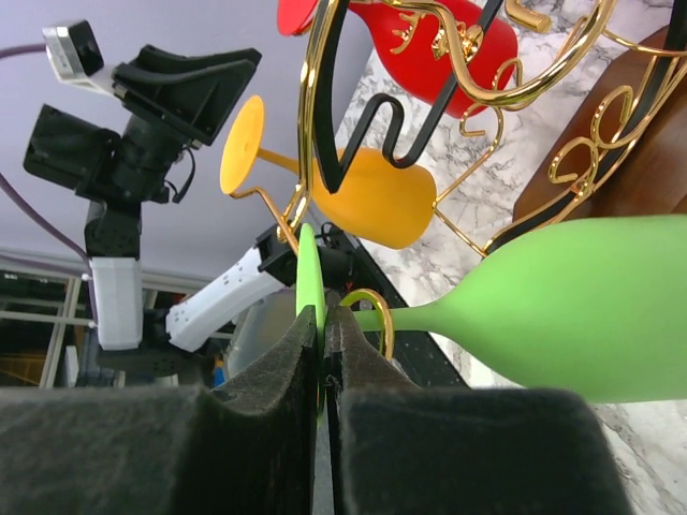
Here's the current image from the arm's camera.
Is the bowl at (569,306) in excess of 0.07 m from the lens?
Answer:
yes
Locate any foot disc with one point.
Answer:
(310,268)
Locate a stem with one point.
Answer:
(419,317)
Quick one: depth of point (594,334)? Tell me briefly.
Answer:
Point (594,334) is at a depth of 0.154 m.
